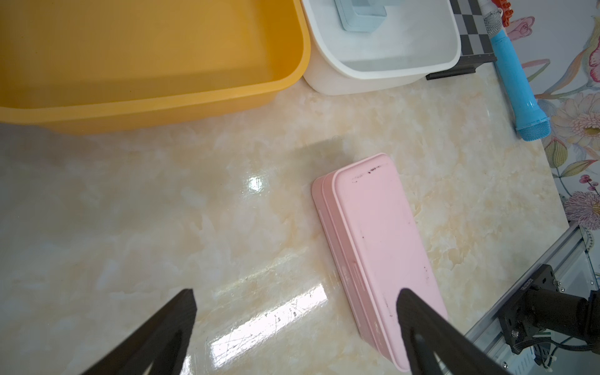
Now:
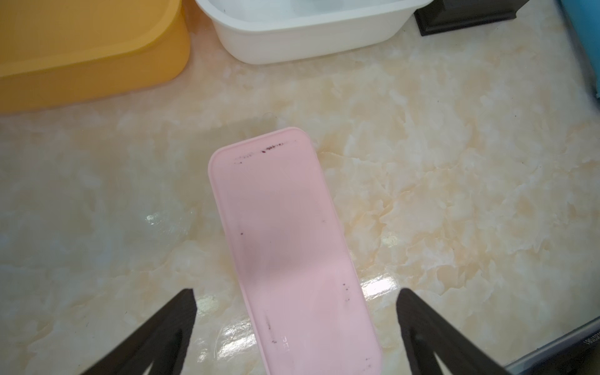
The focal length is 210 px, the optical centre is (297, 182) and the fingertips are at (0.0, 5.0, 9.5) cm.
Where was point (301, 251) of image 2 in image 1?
[399, 246]
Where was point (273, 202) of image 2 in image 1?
[379, 211]
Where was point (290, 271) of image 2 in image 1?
[394, 261]
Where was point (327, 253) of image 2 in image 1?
[413, 246]
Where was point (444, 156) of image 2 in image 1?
[445, 170]
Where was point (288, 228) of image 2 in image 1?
[390, 230]
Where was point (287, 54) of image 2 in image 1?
[355, 90]
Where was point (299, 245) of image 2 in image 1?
[397, 242]
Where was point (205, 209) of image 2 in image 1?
[297, 220]
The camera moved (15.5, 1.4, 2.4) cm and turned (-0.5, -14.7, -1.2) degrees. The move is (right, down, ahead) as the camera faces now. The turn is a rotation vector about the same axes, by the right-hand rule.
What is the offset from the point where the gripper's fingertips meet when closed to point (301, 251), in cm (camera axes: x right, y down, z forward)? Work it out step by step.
Match in image 1: (399, 246)
Lens distortion: small
Corrected for the turn = (399, 246) rotated by (0.5, 14.7, 1.2) degrees = (475, 259)
Disparity in x = 475 − 301 = 174 px
Pixels from centre = 475 − 297 = 178 px
Depth = (focal length × move right − pixels from centre × move ahead) ÷ disparity = (210 × 15.5 − 178 × 2.4) ÷ 174 = (3255 − 427.2) ÷ 174 = 2827.8 ÷ 174 = 16.3 cm
Right of the camera ≈ 0.3 cm
Down from the camera ≈ 5.0 cm
Offset = (right, down, depth) − fingertips = (0.3, 5.0, 16.3) − (0.0, 5.0, 9.5) = (0.3, 0.0, 6.8) cm
Would the fingertips close on that exact spot? no
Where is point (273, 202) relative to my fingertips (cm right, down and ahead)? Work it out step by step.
Match in image 1: (379, 211)
Lens distortion: small
Corrected for the turn = (379, 211) rotated by (0.5, 14.7, 1.2) degrees = (449, 216)
Disparity in x = 449 − 273 = 176 px
Pixels from centre = 449 − 297 = 152 px
Depth = (focal length × move right − pixels from centre × move ahead) ÷ disparity = (210 × 15.5 − 152 × 2.4) ÷ 176 = (3255 − 364.8) ÷ 176 = 2890.2 ÷ 176 = 16.4 cm
Right of the camera ≈ -1.9 cm
Down from the camera ≈ 1.4 cm
Offset = (right, down, depth) − fingertips = (-1.9, 1.4, 16.4) − (0.0, 5.0, 9.5) = (-1.9, -3.6, 6.9) cm
Would the fingertips close on that exact spot? no
